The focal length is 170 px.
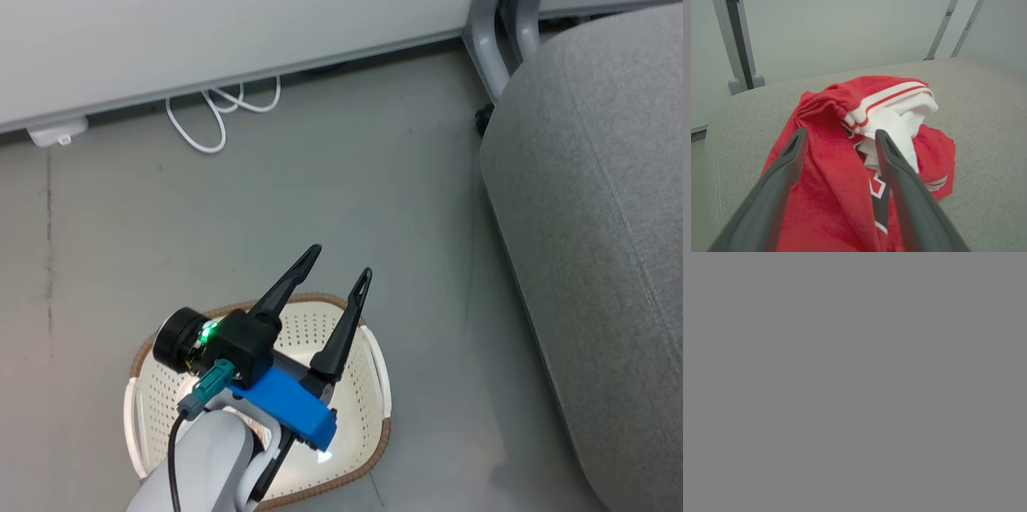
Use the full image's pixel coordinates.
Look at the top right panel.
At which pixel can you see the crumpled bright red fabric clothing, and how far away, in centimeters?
(829,182), 11.3 centimeters

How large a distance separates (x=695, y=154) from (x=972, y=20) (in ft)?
4.775

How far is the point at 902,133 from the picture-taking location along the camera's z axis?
5.69 inches

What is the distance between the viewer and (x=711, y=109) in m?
0.559

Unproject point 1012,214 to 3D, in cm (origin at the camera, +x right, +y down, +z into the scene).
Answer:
(19.2, 11.0, 22.0)

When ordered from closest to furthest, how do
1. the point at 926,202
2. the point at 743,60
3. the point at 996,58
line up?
1. the point at 926,202
2. the point at 743,60
3. the point at 996,58

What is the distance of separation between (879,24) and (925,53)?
48.9 centimetres

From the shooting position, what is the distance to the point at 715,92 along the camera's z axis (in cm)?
53.6

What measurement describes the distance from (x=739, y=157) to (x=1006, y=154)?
0.415 meters

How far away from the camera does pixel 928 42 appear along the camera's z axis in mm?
1079

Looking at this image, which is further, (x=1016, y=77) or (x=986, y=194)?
(x=1016, y=77)

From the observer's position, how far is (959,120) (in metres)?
0.342

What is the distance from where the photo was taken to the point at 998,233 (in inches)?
7.84

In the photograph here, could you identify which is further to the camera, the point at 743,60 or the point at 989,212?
the point at 743,60

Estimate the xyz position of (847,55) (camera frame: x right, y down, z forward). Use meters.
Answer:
(-0.057, -0.326, 0.782)

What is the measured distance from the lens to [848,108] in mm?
124

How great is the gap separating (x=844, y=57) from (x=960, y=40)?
2.414ft

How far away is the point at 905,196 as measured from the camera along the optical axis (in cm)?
6.8
